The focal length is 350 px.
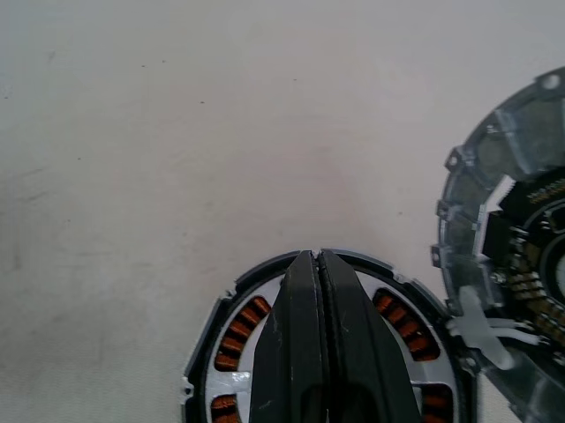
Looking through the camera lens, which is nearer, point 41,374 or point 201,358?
point 201,358

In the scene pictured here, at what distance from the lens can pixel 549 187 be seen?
0.275 ft

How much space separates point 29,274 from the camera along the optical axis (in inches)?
6.13

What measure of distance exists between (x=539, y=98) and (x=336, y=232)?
99mm

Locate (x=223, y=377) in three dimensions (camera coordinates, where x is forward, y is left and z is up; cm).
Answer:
(11.2, 1.7, -5.4)

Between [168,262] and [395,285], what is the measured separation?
0.326ft

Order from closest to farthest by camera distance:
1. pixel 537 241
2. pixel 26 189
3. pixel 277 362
pixel 277 362 → pixel 537 241 → pixel 26 189

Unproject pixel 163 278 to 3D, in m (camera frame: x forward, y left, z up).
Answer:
(0.155, 0.051, -0.031)

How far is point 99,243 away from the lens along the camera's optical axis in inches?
6.51

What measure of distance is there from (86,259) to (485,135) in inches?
6.54

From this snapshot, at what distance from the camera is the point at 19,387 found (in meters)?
0.130

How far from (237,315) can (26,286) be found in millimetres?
102

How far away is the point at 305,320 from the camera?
2.73 inches

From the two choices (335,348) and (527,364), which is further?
(527,364)

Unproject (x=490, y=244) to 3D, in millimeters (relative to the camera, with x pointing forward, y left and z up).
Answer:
(99, -62, -10)

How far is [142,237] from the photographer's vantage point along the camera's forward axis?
0.167 metres

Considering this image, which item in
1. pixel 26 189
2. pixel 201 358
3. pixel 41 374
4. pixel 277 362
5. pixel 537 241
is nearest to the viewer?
pixel 277 362

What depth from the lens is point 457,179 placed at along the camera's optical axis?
10.4 cm

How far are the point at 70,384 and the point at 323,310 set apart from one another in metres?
0.114

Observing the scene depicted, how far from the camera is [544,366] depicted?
0.290ft

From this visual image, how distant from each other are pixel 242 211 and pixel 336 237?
0.160 feet

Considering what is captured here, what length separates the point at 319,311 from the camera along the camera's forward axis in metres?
0.072

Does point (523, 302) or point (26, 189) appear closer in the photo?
point (523, 302)
